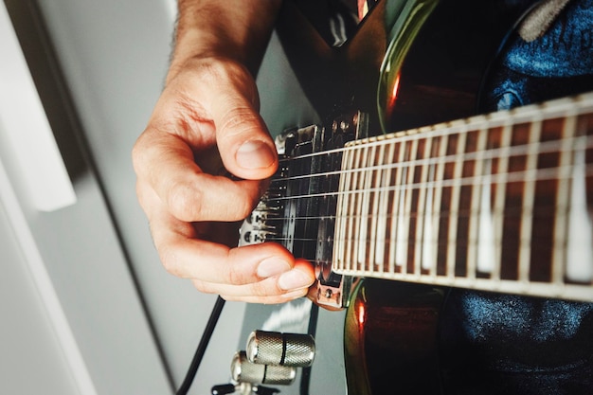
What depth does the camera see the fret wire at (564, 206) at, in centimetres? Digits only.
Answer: 19.9
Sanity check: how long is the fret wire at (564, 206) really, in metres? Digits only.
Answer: 0.052
